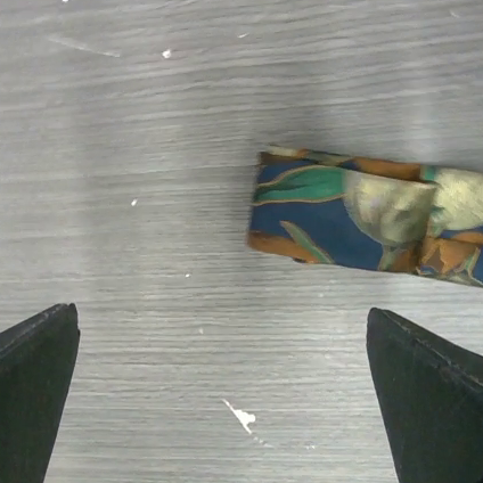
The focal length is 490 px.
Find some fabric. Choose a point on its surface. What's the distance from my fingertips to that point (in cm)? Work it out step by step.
Where the fingertips would meet: pixel (220, 318), depth ≈ 14.9 cm
Fabric: pixel (425, 222), depth ≈ 19.2 cm
Ahead = object depth - fingertip depth = 19.2 - 14.9 = 4.3 cm
Right of the fingertips ≈ 7.9 cm
Down from the fingertips ≈ -3.2 cm
Distance = √(ahead² + right² + down²) = √(4.3² + 7.9² + (-3.2)²) = 9.5 cm
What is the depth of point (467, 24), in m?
0.211
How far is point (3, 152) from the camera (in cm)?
25.4
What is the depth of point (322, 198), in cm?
18.9
